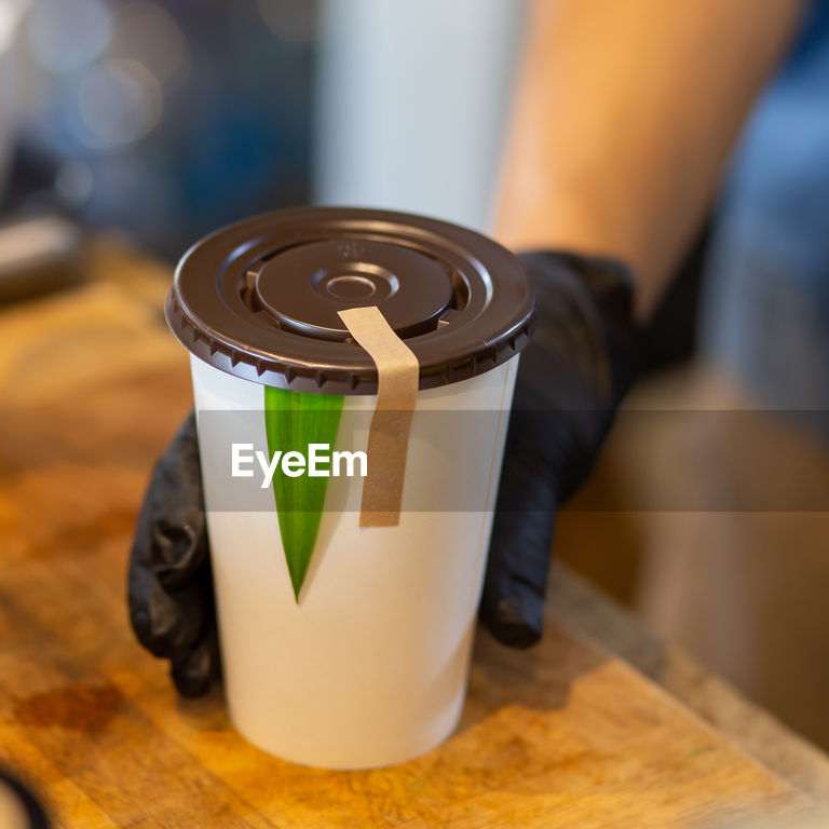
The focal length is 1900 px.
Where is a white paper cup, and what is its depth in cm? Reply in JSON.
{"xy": [354, 579], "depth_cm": 46.2}
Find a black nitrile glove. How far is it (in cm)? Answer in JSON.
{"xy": [527, 492], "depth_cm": 51.8}
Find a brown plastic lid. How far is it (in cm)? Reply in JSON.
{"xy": [331, 271], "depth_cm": 46.6}
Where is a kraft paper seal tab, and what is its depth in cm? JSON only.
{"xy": [385, 415], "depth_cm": 43.0}
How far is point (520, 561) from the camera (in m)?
0.508
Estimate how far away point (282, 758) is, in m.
0.502
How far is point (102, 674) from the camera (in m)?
0.527
